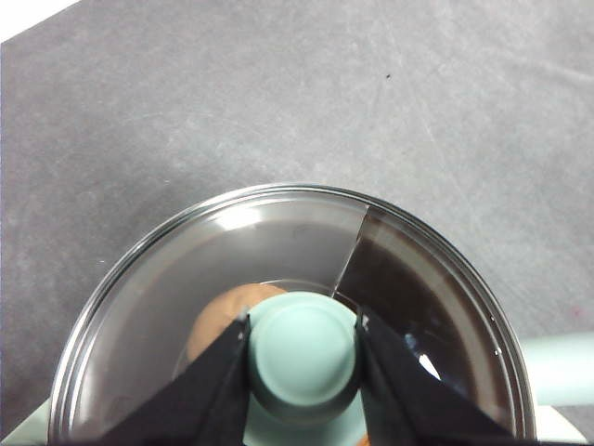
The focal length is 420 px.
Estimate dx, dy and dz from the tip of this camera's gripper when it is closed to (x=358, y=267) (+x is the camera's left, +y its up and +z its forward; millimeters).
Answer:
(-23, 11, 59)

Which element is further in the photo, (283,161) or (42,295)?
(283,161)

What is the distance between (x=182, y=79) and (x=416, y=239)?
0.301 meters

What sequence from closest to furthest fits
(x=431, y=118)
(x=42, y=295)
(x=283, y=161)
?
(x=42, y=295) → (x=283, y=161) → (x=431, y=118)

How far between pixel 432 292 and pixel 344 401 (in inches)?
3.15

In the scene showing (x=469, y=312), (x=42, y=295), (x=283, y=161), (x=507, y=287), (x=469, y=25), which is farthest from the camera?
(x=469, y=25)

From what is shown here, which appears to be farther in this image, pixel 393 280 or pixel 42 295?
pixel 42 295

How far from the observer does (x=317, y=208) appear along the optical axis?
181 millimetres

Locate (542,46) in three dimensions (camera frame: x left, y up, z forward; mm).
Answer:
(-250, 185, 444)

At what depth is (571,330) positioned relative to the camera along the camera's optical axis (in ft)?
1.017

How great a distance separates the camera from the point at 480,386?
0.505 ft

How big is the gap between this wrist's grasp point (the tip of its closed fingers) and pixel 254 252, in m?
0.065

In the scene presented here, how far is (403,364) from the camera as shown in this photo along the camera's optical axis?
0.291 ft

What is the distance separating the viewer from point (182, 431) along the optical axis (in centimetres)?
7.1

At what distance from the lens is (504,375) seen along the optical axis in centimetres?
15.2

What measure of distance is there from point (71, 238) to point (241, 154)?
145 millimetres

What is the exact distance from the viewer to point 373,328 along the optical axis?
0.348 ft

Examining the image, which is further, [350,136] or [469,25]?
[469,25]

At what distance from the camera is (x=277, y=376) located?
3.92 inches

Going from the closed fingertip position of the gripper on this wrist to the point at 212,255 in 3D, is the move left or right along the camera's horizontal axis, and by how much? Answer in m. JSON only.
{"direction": "left", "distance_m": 0.039}

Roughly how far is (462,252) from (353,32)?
0.829 feet

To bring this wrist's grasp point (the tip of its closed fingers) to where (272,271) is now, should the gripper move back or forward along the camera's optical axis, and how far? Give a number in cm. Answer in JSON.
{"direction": "forward", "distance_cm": 6.1}

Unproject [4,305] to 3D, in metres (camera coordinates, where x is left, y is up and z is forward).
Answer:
(0.206, -0.056, 0.290)

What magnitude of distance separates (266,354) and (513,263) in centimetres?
28.7

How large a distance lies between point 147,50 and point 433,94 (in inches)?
10.85

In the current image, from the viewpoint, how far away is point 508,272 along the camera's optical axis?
0.327 meters

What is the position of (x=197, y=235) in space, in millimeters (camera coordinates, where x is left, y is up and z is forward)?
(44, -5, 172)
